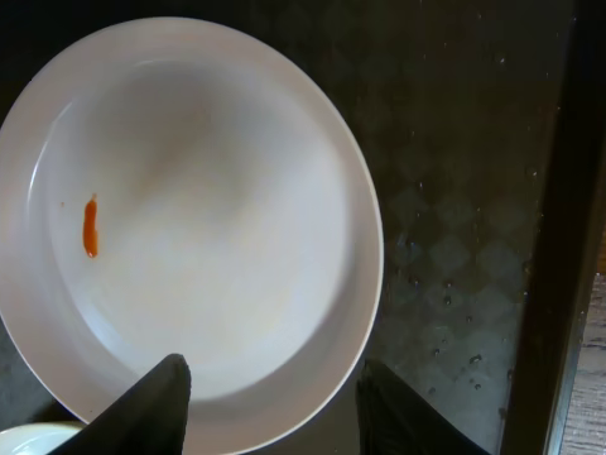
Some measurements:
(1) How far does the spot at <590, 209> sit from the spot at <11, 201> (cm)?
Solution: That's roughly 25.4 centimetres.
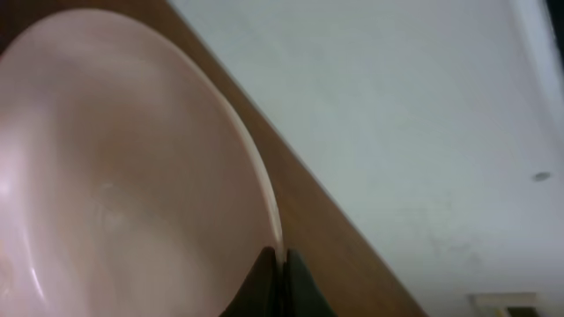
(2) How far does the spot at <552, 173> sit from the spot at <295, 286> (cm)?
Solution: That's roughly 56.2 centimetres.
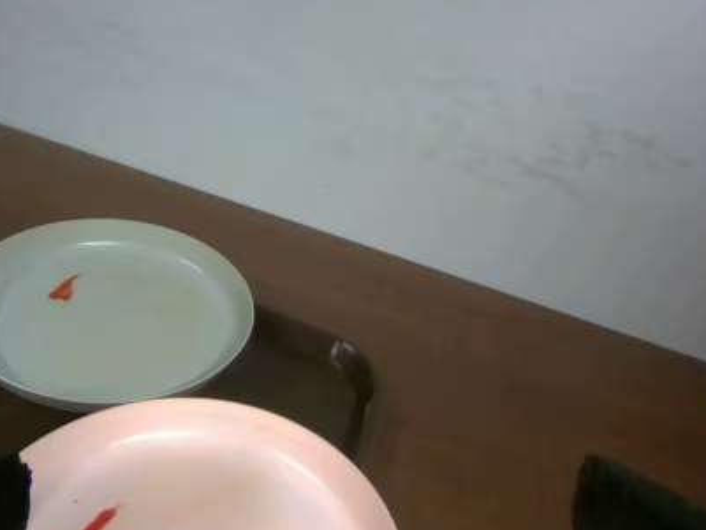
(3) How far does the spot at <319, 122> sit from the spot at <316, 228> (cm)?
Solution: That's roughly 11.8 centimetres.
